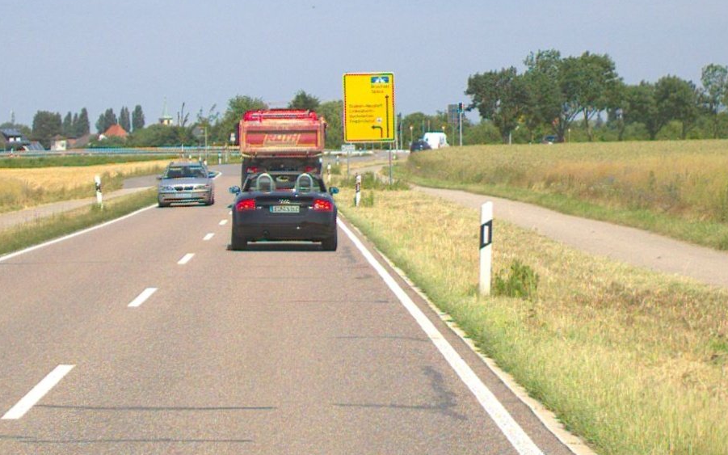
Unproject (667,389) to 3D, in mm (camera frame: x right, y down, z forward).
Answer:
(1879, 995, 17155)

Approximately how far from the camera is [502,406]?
17410 mm

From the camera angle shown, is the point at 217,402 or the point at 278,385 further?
the point at 278,385

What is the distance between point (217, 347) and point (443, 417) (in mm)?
5841

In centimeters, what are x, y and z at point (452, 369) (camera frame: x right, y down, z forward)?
(63, 101, 1979)

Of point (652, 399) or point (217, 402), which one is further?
point (217, 402)

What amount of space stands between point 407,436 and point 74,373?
4.62m

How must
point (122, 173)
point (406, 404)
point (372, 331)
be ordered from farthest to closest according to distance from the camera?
point (122, 173) > point (372, 331) > point (406, 404)

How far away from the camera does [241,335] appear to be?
2344cm

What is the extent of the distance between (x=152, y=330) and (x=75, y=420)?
8258 mm

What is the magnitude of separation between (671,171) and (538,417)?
210 ft

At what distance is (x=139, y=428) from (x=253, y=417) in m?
0.93

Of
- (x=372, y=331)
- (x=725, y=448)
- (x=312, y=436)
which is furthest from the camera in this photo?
(x=372, y=331)

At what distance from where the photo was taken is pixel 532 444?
49.0ft

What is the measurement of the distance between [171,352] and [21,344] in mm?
1515

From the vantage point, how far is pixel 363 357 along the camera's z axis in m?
20.9

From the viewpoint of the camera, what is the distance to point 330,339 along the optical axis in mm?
23050

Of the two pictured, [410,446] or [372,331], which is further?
[372,331]

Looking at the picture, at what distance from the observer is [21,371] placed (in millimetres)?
19317

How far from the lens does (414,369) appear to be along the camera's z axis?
19753mm

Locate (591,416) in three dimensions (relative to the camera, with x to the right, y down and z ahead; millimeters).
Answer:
(1307, 1083, 15983)

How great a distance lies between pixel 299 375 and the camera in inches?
761

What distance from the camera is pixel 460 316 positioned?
26317mm
